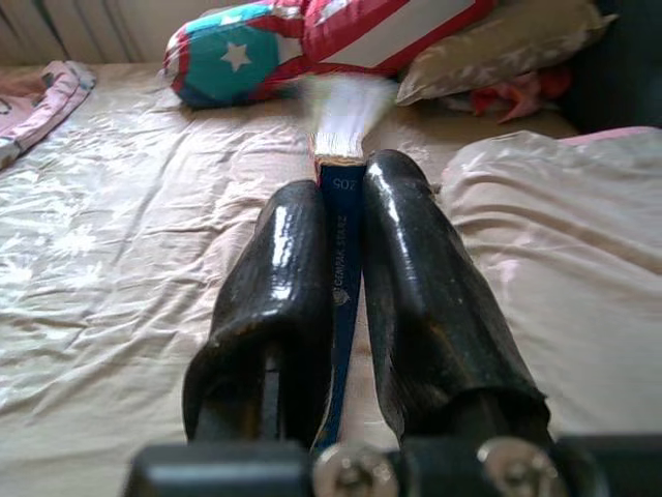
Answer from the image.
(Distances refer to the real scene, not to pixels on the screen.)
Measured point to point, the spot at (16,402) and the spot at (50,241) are 12.7 inches apart.
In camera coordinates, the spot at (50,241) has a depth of 28.2 inches.
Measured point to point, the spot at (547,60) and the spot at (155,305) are 36.1 inches apart.
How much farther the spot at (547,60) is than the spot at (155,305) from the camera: 11.4 inches.
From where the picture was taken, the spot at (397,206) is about 2.9 inches away.
